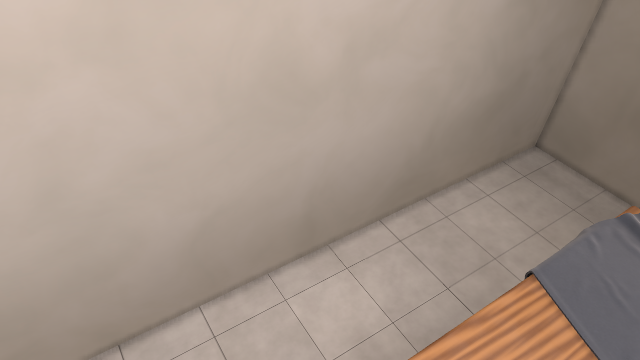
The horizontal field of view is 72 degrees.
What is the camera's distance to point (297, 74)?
1.30m

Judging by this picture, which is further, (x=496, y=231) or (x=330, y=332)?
(x=496, y=231)

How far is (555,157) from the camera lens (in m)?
2.53

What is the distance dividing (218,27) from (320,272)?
1.11 m

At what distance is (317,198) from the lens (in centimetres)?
171.3

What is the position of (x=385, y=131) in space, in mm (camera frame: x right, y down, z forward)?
(255, -189, 1706)

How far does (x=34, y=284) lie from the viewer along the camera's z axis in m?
1.21

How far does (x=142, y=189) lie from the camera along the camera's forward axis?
1.23 m

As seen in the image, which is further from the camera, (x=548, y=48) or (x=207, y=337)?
(x=548, y=48)

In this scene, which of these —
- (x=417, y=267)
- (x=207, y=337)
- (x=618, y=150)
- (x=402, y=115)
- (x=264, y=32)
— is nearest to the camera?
(x=264, y=32)

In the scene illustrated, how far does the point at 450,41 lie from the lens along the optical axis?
5.270 ft

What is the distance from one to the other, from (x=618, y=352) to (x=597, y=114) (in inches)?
71.44

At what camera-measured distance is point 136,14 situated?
0.95 metres

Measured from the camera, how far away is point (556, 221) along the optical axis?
214.4cm

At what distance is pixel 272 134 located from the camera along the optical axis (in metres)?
1.38

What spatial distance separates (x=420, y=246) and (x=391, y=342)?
1.654 ft

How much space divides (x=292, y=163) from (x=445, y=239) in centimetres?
90.4

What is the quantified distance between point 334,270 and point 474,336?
106.6cm

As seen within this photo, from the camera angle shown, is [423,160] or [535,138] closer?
[423,160]

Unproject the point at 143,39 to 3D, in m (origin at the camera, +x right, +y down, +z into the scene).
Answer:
(-0.400, -0.319, 0.993)

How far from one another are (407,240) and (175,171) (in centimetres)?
114.4

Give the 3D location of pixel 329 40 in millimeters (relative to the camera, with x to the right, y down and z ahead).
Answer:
(28, -412, 1292)

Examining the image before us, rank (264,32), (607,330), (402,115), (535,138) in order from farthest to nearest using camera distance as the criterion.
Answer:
1. (535,138)
2. (402,115)
3. (264,32)
4. (607,330)
